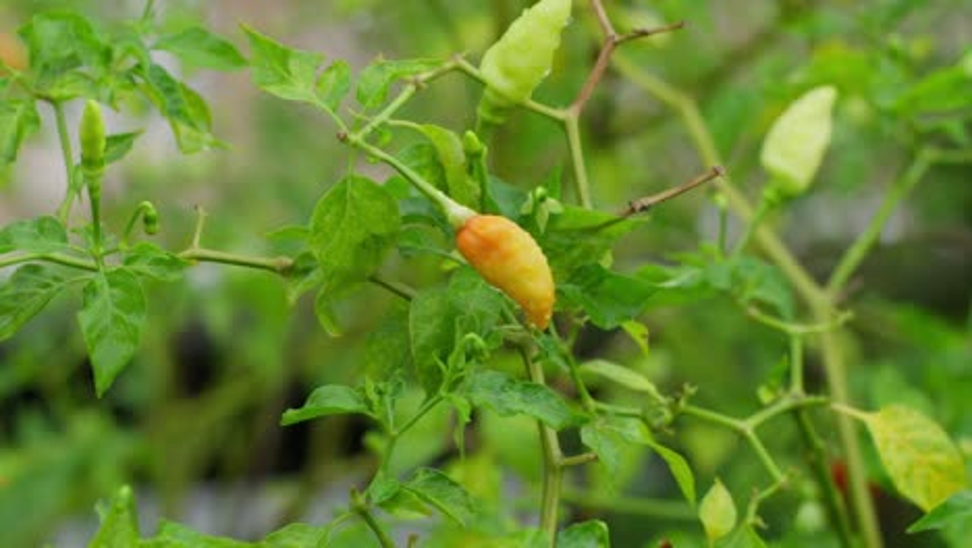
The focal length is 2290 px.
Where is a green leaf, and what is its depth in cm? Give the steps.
Position in the image: (349, 237)
Edge pixels: (325, 324), (368, 179)
Apparent span = √((368 - 325)² + (324 - 179)²) = 151 px
True span ≈ 3.8 cm
Distance = focal length · true span / apparent span = 2290 · 3.8 / 151 = 57.6 cm
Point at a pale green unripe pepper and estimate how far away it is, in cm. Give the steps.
Position in the image: (798, 142)
Edge pixels: (775, 196), (823, 86)
Apparent span = √((823 - 775)² + (196 - 86)²) = 120 px
True span ≈ 3.9 cm
Distance = focal length · true span / apparent span = 2290 · 3.9 / 120 = 74.4 cm
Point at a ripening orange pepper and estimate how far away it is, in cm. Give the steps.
Position in the image: (509, 264)
Edge pixels: (470, 218), (551, 314)
Apparent span = √((551 - 470)² + (314 - 218)²) = 126 px
True span ≈ 3.0 cm
Distance = focal length · true span / apparent span = 2290 · 3.0 / 126 = 54.5 cm
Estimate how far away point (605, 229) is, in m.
0.582
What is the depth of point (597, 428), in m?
0.584
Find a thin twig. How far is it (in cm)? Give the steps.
Position in the image: (671, 192)
Edge pixels: (622, 214), (723, 169)
Apparent span = √((723 - 622)² + (214 - 169)²) = 111 px
True span ≈ 2.8 cm
Distance = focal length · true span / apparent span = 2290 · 2.8 / 111 = 57.8 cm
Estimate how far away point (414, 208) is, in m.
0.591
